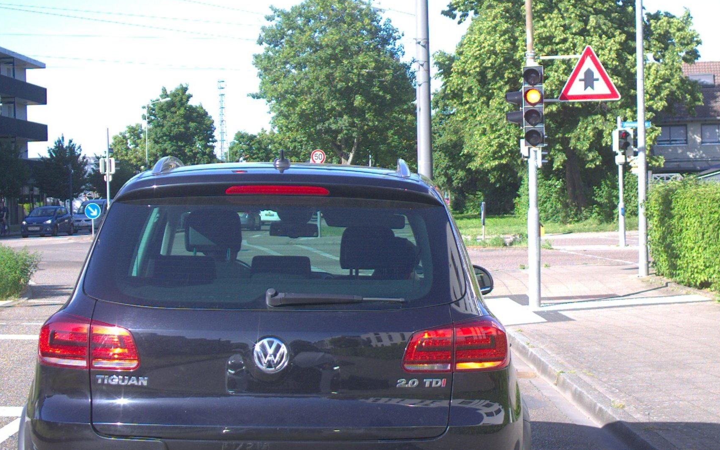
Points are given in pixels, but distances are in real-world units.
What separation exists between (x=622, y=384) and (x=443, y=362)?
6794 millimetres

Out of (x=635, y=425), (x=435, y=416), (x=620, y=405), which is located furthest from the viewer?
(x=620, y=405)

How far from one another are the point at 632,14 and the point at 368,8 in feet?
59.7

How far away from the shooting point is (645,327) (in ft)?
52.1

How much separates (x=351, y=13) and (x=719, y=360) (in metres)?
56.3

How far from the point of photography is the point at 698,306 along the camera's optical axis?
1862 centimetres

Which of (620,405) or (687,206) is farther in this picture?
(687,206)

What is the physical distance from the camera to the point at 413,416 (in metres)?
4.70

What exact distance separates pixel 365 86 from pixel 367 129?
6.65 feet

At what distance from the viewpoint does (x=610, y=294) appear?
70.8ft

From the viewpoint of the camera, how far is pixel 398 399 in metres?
4.75

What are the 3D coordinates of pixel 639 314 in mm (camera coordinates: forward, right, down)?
(17961, 3477, 1104)

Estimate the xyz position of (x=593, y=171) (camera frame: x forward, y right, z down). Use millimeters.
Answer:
(53044, 8604, -1959)

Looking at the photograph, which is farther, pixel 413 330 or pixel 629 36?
pixel 629 36

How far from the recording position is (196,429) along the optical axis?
4.62 m

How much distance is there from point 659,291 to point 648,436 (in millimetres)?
12817

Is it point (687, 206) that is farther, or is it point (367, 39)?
point (367, 39)

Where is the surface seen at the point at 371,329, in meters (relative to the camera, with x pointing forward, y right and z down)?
(4.62, 0.04, 0.33)

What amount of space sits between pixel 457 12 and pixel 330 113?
1616 cm

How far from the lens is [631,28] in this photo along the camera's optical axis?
52471mm

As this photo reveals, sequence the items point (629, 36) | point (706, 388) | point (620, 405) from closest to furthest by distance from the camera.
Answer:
point (620, 405), point (706, 388), point (629, 36)

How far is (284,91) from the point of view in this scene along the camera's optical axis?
67.2m

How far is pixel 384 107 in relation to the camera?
220ft
